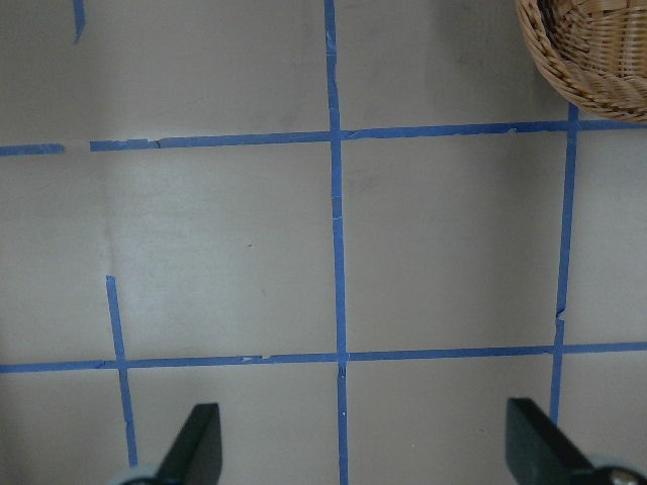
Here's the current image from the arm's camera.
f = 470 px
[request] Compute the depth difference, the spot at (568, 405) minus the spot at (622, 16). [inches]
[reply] By about 3.5 inches.
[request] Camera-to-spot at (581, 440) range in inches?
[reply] Roughly 21.0 inches from the viewpoint.
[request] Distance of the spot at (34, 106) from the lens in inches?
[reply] Estimated at 18.4 inches.
